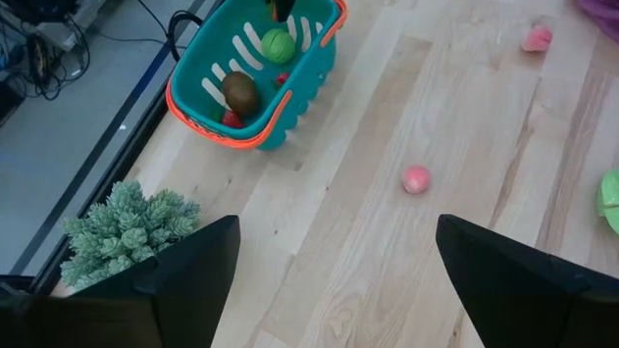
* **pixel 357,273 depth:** 36.5 cm
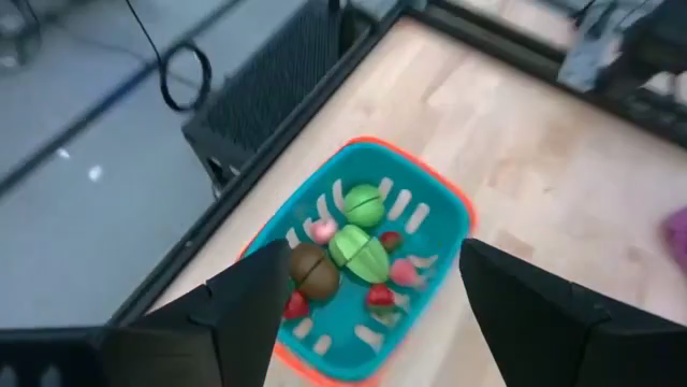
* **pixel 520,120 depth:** 50.7 cm
